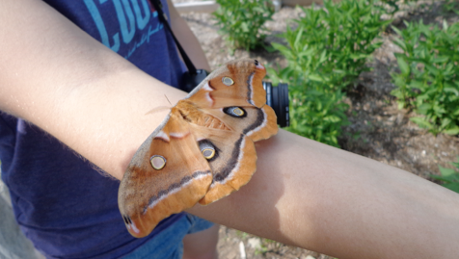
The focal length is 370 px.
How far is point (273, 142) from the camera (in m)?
0.244
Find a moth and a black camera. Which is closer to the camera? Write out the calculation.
Moth: pixel (199, 148), depth ~ 23.2 cm
Black camera: pixel (271, 94), depth ~ 34.2 cm
Comparison: 23.2 < 34.2
Closer: moth
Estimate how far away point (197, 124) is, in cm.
24.4
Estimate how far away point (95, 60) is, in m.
0.234
